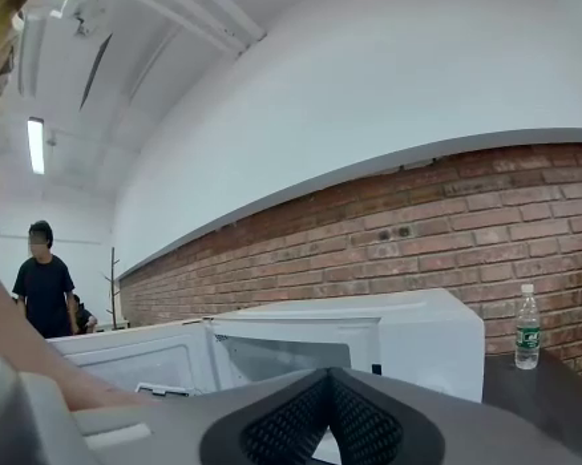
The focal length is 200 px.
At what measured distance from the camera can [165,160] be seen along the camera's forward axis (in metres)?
1.726

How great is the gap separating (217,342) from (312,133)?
0.748m

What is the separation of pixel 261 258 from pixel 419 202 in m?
0.728

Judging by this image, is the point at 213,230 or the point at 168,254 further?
the point at 168,254

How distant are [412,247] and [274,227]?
608mm

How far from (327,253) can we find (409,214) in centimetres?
33.8

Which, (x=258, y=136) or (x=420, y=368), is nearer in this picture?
(x=420, y=368)

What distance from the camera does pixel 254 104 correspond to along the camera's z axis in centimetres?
103.4

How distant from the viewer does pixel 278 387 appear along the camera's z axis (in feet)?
0.252

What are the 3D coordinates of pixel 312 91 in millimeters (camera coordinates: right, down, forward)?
(70, -614, 806)

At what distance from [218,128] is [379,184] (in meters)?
1.029

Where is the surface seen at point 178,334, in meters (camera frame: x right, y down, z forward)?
(-0.206, 0.168, 0.315)

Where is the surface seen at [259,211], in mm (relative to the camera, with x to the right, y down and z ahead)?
(-157, -104, 1035)

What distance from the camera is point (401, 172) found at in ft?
2.122

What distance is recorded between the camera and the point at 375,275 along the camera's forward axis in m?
0.639

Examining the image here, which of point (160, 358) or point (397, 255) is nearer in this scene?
point (160, 358)

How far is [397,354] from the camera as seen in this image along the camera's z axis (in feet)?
0.471

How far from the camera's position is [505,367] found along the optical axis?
25.7 cm

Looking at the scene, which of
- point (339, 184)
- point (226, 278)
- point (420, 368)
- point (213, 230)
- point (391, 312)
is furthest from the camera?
point (213, 230)

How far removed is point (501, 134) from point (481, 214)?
0.259m

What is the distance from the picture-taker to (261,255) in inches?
38.67

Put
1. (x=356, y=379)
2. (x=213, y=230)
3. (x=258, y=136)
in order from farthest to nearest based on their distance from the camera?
(x=213, y=230), (x=258, y=136), (x=356, y=379)

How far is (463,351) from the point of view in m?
0.105
